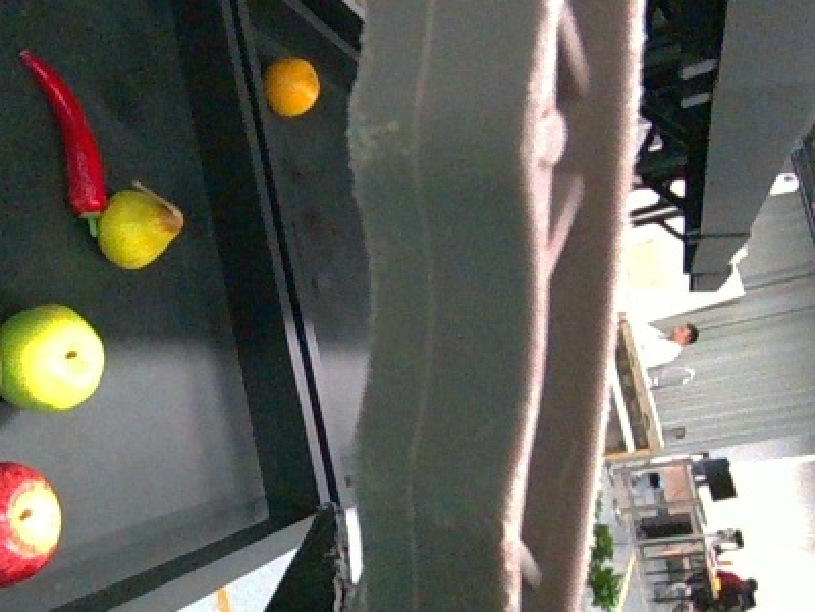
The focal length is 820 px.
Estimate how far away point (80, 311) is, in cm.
70.6
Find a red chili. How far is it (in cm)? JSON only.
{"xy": [88, 184], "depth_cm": 72.0}
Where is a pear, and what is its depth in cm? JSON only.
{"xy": [137, 225], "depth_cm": 72.8}
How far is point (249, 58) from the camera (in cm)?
100.2
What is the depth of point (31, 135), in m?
0.695
